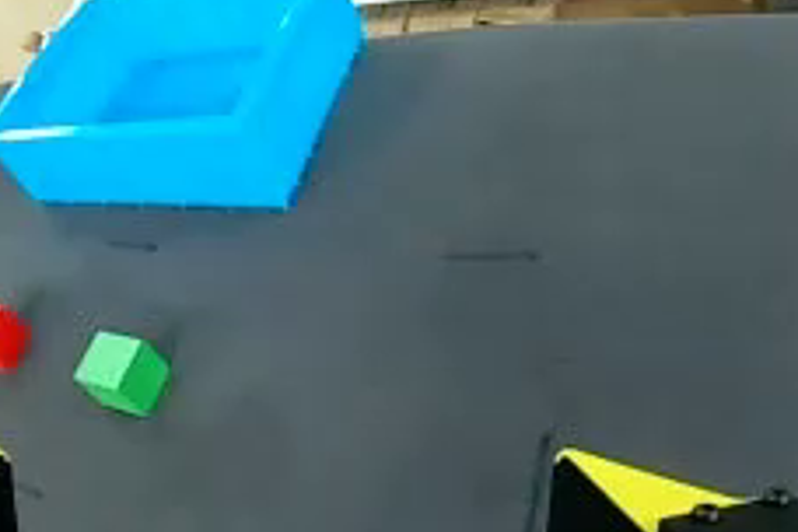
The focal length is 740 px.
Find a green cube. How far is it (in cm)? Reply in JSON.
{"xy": [124, 369], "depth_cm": 34.2}
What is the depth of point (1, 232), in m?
0.513
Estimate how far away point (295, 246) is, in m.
0.393
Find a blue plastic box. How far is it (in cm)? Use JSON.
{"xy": [187, 89], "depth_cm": 54.3}
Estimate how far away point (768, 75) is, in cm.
34.1
